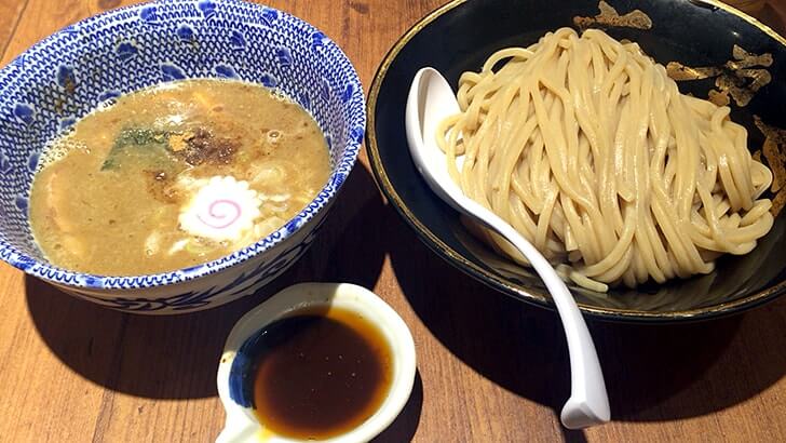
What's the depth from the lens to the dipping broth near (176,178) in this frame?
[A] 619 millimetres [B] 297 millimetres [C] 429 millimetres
[C] 429 millimetres
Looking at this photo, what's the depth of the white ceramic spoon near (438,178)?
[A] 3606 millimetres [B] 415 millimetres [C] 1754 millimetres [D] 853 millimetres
[B] 415 millimetres
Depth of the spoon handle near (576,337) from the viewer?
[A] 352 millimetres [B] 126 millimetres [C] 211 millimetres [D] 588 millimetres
[A] 352 millimetres
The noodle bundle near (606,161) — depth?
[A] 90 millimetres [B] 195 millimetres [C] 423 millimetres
[C] 423 millimetres
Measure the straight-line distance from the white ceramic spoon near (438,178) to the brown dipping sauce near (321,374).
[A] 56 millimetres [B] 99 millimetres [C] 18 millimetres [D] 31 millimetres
[B] 99 millimetres
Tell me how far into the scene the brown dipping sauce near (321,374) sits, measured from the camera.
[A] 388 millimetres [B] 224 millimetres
[A] 388 millimetres
